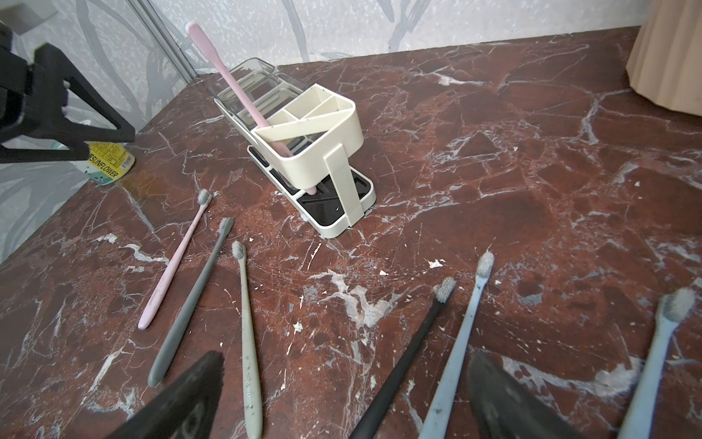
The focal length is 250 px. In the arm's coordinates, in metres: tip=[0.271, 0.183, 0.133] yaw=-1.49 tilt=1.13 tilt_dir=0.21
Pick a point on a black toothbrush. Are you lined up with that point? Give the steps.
Black toothbrush: pixel (403, 361)
Going straight down, the gripper lands at: (386, 391)
Error right in the image: about 0.016 m
Error up in the image: about 0.019 m
Image right, in the arm's axes = (cos(yaw), sin(yaw)) = (cos(-1.49), sin(-1.49)) = (0.081, -0.997)
Image up, in the arm's axes = (-sin(yaw), cos(yaw)) = (0.997, 0.081)
Move = error right * image right + error up * image up = 0.016 * (0.081, -0.997) + 0.019 * (0.997, 0.081) = (0.020, -0.014) m
Goal = tip + move = (0.271, 0.183) + (0.020, -0.014) = (0.291, 0.169) m
Distance to move = sqrt(0.020^2 + (-0.014)^2) = 0.024 m
Lined up (within 0.02 m)? 0.024 >= 0.02, so no
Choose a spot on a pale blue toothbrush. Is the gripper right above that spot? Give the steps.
Pale blue toothbrush: pixel (460, 342)
Going straight down, the gripper lands at: (386, 391)
Error right in the image: about 0.061 m
Error up in the image: about 0.029 m
Image right, in the arm's axes = (cos(yaw), sin(yaw)) = (cos(-1.49), sin(-1.49)) = (0.081, -0.997)
Image up, in the arm's axes = (-sin(yaw), cos(yaw)) = (0.997, 0.081)
Move = error right * image right + error up * image up = 0.061 * (0.081, -0.997) + 0.029 * (0.997, 0.081) = (0.034, -0.058) m
Goal = tip + move = (0.271, 0.183) + (0.034, -0.058) = (0.305, 0.125) m
Distance to move = sqrt(0.034^2 + (-0.058)^2) = 0.067 m
Lined up (within 0.02 m)? 0.067 >= 0.02, so no
